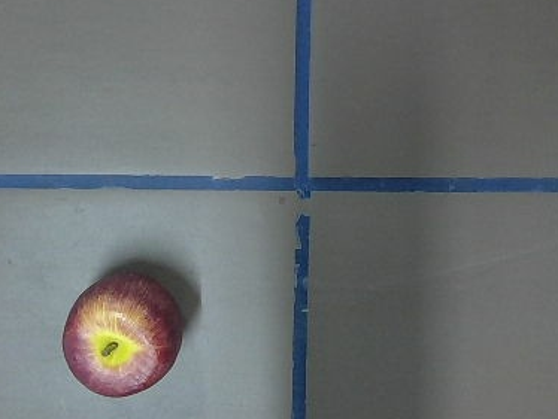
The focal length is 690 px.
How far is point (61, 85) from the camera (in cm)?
48.0
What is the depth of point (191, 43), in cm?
47.5
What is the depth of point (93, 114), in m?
0.48
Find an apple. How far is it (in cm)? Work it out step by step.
Location: (124, 322)
Endpoints: (78, 379), (166, 290)
Apparent size = √((166 - 78)² + (379 - 290)²) = 125 px
Physical size ≈ 8.1 cm
Distance = focal length · physical size / apparent size = 690 · 8.1 / 125 = 44.7 cm
